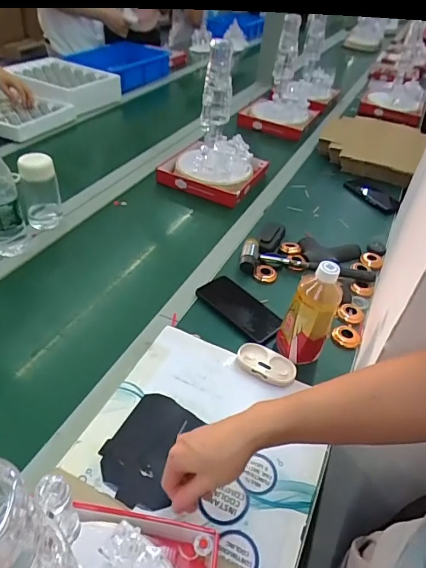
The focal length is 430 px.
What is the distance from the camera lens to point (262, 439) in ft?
1.393

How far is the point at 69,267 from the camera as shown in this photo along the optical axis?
1023 mm

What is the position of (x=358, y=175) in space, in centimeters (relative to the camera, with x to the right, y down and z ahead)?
(41.6, -31.1, 122.0)

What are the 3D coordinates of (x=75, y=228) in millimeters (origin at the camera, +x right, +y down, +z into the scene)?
(-316, -128, 984)

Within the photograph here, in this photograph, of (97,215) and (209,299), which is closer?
(209,299)

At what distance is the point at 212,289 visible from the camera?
2.611 feet

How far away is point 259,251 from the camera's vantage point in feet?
2.953

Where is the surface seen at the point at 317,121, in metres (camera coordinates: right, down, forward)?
(0.365, -0.568, 1.493)

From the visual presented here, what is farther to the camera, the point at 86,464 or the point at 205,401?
the point at 205,401

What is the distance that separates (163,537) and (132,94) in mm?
1532

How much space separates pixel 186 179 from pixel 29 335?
52.3 centimetres

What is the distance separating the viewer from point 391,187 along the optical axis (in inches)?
47.61

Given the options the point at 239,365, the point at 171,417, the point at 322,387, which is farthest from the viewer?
the point at 239,365

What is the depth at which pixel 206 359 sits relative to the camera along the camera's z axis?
68.3 cm

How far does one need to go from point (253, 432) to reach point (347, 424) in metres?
0.092

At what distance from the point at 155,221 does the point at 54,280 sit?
32.5 centimetres

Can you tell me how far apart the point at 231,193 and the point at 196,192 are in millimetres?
91

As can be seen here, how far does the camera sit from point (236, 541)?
0.494 meters

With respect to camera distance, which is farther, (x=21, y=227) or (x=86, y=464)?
(x=21, y=227)

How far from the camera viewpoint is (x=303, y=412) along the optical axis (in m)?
0.423

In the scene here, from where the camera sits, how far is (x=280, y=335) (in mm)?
703

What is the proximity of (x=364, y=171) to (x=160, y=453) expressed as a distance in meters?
0.985

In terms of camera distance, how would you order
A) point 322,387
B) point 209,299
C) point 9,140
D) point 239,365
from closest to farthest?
point 322,387
point 239,365
point 209,299
point 9,140
